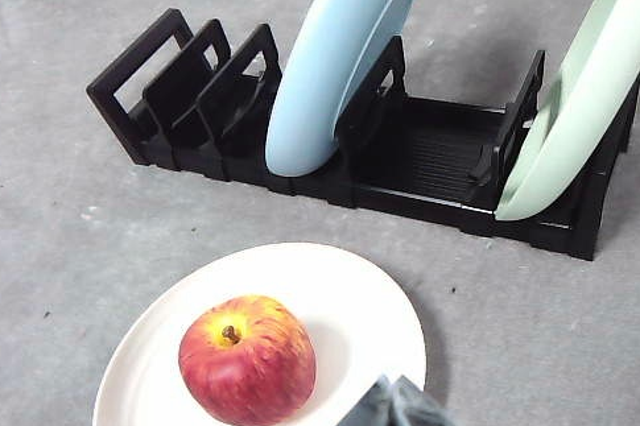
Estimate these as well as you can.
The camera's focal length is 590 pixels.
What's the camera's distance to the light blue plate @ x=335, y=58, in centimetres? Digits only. 33.1
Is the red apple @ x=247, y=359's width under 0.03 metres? No.
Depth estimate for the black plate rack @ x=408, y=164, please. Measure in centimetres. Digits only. 47.1
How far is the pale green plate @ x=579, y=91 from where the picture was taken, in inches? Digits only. 10.7
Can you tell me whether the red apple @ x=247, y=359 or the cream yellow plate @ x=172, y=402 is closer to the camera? red apple
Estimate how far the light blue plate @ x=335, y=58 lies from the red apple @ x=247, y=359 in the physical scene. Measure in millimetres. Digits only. 171
